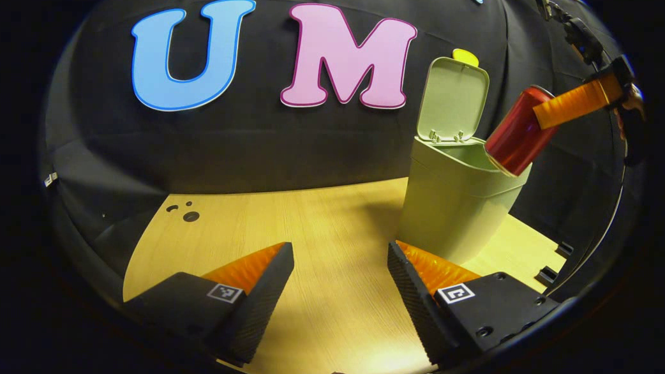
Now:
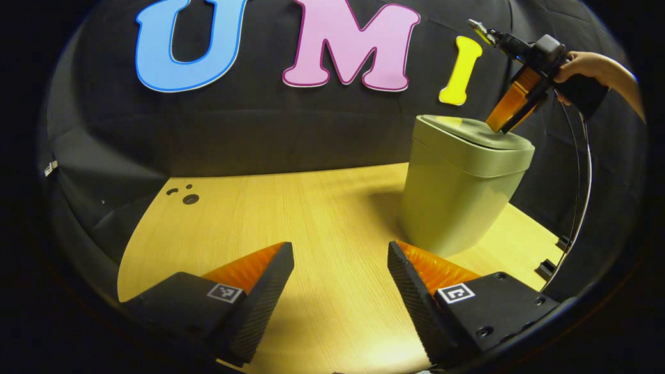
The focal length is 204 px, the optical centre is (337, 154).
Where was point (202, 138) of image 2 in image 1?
[201, 156]
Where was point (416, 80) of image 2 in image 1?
[413, 96]
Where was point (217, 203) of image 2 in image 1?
[218, 221]
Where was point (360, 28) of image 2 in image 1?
[357, 45]
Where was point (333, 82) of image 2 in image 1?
[331, 101]
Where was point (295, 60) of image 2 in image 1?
[292, 79]
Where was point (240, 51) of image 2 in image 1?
[237, 70]
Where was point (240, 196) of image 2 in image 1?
[240, 214]
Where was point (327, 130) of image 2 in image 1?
[325, 148]
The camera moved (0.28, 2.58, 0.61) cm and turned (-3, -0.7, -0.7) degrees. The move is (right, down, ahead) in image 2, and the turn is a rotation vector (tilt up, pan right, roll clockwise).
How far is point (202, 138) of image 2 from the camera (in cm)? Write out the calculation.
Same point in image 1: (201, 156)
Lens distortion: too large to triangulate
Estimated depth: about 45.5 cm
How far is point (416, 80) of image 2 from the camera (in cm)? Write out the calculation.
Same point in image 1: (413, 96)
Lens distortion: too large to triangulate
Estimated depth: about 55.1 cm
